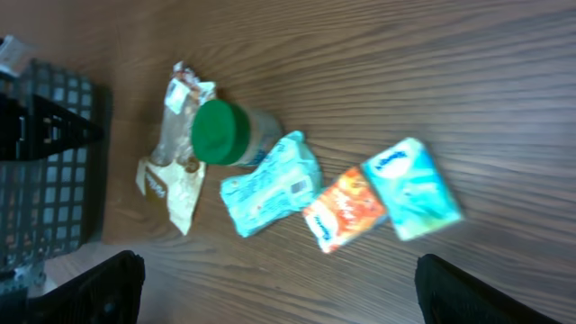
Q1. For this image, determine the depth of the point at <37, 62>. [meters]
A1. 0.496 meters

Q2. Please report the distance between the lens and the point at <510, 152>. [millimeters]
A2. 221 millimeters

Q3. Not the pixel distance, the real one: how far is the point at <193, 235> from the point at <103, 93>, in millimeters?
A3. 378 millimeters

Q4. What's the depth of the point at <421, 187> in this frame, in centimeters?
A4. 22.9 centimeters

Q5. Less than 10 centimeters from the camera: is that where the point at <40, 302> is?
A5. yes

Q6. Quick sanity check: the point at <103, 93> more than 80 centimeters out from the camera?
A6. no

